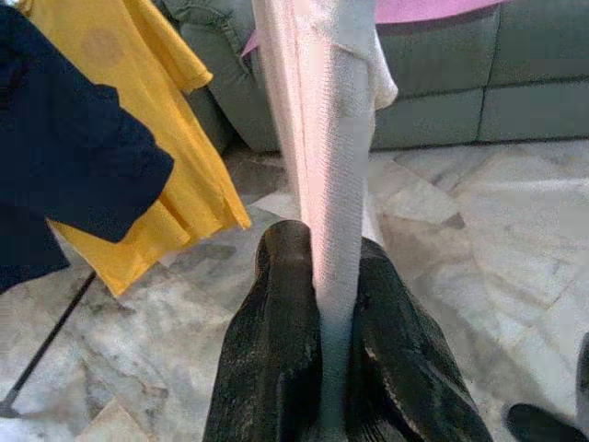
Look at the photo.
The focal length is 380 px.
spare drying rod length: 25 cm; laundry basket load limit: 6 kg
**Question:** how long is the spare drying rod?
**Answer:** 25 cm

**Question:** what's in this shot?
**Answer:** A dark gripper holds a bunched pale pinkish-white cloth over a marble-look floor, with yellow and navy garments hanging on the left and a grey-green sofa behind.

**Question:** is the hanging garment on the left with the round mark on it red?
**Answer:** No, it's yellow.

**Question:** How far is the spot at pixel (277, 207) beyond the point located at (327, 165) as seen from the camera? No need to be exact.
**Answer:** Along the optical axis, the spot at pixel (277, 207) is offset behind the point located at (327, 165) by 102cm.

**Question:** What's the front-to-back distance from the spot at pixel (485, 286) to the spot at pixel (151, 291), relative to the camera? No need to be exact.
**Answer:** Taking the spot at pixel (485, 286) as the reference, the spot at pixel (151, 291) is farther away by 22cm.

**Question:** In this image, is the spot at pixel (532, 399) over 30cm away from the camera?
**Answer:** yes

